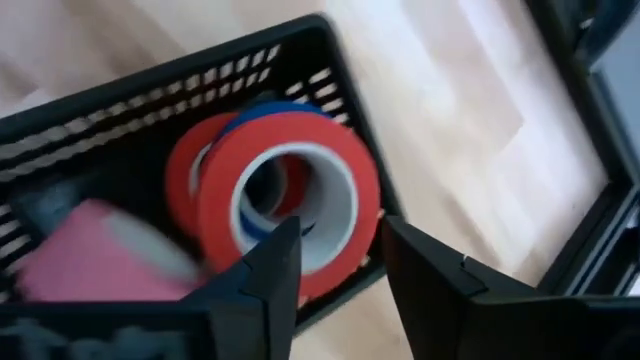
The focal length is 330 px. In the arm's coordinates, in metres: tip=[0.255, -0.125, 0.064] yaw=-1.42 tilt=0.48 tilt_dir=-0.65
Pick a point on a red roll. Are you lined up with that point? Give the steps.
Red roll: at (290, 200)
Where the gripper would land: (320, 222)
Error right in the picture ≈ -0.008 m
Error up in the picture ≈ 0.007 m
Picture right, in the arm's axes = (cos(yaw), sin(yaw)) = (cos(-1.42), sin(-1.42)) = (0.150, -0.989)
Picture up, in the arm's axes = (-sin(yaw), cos(yaw)) = (0.989, 0.150)
Move = error right · picture right + error up · picture up = -0.008 · (0.150, -0.989) + 0.007 · (0.989, 0.150) = (0.006, 0.009) m
Target = tip + move = (0.255, -0.125) + (0.006, 0.009) = (0.261, -0.116) m
Length of the move = √(0.006² + 0.009²) = 0.011 m
Lined up (within 0.02 m)? 0.011 < 0.02, so yes
